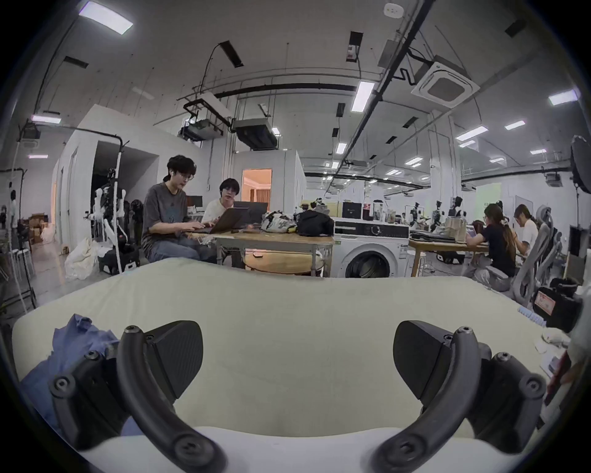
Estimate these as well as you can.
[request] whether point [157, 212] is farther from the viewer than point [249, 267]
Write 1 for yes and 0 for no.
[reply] 0
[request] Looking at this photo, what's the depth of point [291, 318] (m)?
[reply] approximately 0.50 meters
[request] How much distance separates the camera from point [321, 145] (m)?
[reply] approximately 7.71 meters
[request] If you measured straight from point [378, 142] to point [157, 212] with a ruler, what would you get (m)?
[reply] approximately 9.38 meters
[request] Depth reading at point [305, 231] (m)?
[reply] approximately 1.12 meters
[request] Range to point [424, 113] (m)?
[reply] approximately 4.40 meters
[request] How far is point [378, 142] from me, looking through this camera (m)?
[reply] approximately 7.39 meters
